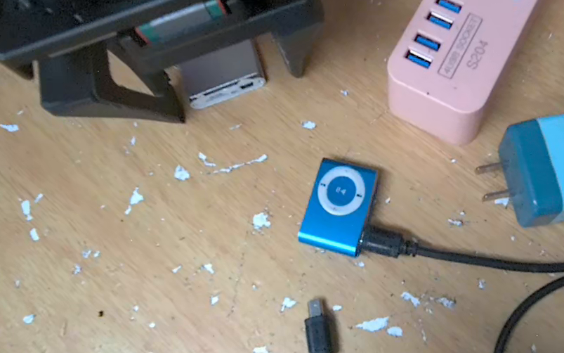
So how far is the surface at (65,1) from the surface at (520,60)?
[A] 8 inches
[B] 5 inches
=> A
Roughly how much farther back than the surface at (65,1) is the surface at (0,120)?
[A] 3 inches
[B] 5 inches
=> B
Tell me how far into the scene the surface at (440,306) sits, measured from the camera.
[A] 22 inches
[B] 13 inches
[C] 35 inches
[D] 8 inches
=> D
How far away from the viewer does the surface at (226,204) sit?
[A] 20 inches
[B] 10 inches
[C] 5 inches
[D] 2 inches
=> B
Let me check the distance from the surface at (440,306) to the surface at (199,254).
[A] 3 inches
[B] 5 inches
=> B
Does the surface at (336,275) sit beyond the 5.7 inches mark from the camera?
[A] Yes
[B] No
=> A
